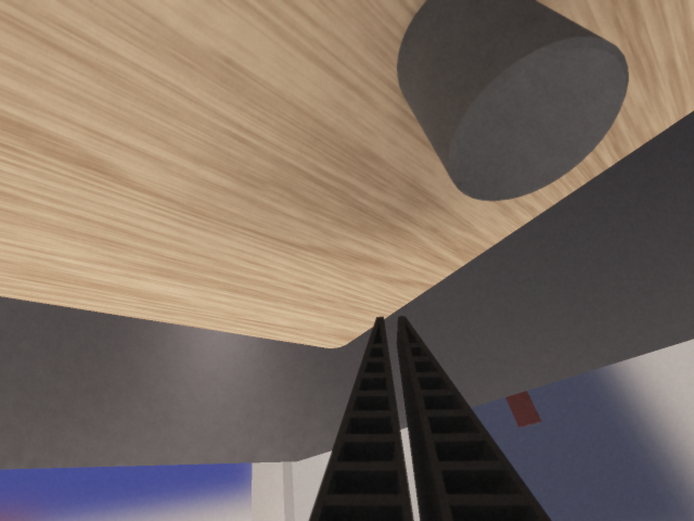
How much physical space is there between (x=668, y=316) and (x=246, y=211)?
0.403 meters

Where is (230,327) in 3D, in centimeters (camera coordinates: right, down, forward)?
(-6.8, 3.9, 18.9)

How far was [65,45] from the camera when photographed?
0.075 metres

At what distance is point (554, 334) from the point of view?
11.73 inches

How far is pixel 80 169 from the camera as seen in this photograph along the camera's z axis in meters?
0.099

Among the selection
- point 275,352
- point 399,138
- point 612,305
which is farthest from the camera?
point 612,305

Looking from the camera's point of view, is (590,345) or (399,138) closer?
(399,138)

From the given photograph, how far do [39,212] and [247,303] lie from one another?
90 millimetres

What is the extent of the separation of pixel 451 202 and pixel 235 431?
1.246 ft

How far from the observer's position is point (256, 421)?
364 mm

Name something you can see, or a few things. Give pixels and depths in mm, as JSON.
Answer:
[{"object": "cylinder", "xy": [509, 91], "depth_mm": 56}]

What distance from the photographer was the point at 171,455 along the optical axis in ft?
1.401

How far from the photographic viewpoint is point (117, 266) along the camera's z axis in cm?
13.4

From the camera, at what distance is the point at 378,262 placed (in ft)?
0.533

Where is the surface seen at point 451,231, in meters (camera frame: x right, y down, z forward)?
(0.050, -0.014, 0.153)

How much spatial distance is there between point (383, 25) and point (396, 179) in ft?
0.166

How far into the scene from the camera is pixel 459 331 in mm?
253

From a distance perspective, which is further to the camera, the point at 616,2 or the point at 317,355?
the point at 317,355
